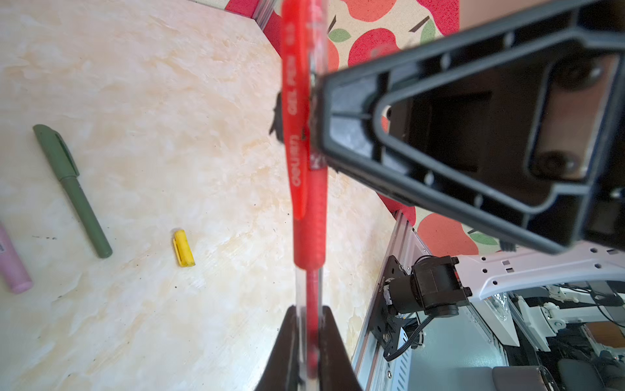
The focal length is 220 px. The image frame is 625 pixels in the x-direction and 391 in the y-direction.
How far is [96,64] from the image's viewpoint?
0.289m

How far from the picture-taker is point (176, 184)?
0.287 metres

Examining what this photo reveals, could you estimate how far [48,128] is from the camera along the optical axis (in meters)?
0.218

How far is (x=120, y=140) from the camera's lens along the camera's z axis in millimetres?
266

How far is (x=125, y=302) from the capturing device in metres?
0.206

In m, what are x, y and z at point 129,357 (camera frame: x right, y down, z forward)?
(-0.157, 0.137, 0.192)

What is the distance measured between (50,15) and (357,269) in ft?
1.916

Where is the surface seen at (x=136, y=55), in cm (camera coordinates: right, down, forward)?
(-26.2, -19.3, 33.4)

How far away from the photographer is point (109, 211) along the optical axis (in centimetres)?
22.9

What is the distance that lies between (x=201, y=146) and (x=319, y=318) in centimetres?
33.0

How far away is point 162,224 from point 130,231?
3.0cm

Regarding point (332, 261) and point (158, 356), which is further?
point (332, 261)

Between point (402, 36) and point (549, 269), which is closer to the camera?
point (549, 269)

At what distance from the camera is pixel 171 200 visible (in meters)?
0.273

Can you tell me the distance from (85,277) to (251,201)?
0.197 m

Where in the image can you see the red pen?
[306,237]

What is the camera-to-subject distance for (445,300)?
0.360 metres

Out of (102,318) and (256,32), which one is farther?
(256,32)
